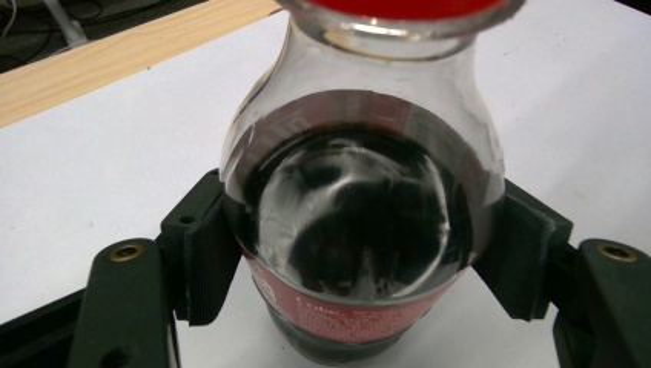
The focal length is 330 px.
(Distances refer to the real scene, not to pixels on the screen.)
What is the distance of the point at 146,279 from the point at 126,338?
0.014 metres

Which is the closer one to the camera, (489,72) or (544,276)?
(544,276)

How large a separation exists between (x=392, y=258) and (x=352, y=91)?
35 mm

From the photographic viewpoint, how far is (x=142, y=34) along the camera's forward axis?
321 mm

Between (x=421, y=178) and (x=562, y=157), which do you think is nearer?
(x=421, y=178)

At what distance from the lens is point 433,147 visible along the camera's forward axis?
0.219ft

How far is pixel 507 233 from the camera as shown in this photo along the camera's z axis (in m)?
0.086

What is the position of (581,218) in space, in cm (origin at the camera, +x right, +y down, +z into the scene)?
(15.2, 2.0, 19.6)

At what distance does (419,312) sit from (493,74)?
0.242 meters

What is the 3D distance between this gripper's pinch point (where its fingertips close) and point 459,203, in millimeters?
44

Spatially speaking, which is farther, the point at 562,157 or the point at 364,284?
the point at 562,157

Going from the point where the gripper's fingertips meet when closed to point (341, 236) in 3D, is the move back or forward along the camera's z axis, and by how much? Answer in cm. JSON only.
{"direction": "back", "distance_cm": 4.3}

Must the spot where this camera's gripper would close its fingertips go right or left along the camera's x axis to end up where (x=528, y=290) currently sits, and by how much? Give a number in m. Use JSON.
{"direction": "right", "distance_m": 0.038}

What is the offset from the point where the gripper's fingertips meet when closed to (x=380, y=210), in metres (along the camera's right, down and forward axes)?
(0.001, 0.003, -0.044)

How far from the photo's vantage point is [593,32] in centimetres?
29.7

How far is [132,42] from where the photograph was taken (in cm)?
31.3

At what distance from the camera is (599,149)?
0.740 feet

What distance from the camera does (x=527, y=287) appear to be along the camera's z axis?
7.9cm

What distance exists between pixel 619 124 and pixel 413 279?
0.262 metres

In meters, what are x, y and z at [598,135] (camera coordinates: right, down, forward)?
(0.191, -0.034, 0.232)

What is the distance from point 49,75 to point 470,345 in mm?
371

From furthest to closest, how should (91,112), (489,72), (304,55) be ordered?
(489,72), (91,112), (304,55)

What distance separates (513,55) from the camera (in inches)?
10.89

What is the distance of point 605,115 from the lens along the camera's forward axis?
0.243m

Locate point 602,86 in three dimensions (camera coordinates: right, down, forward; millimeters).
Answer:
(217, -77, 259)

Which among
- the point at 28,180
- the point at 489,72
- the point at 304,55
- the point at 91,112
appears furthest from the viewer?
the point at 489,72

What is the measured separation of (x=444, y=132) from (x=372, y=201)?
20 mm
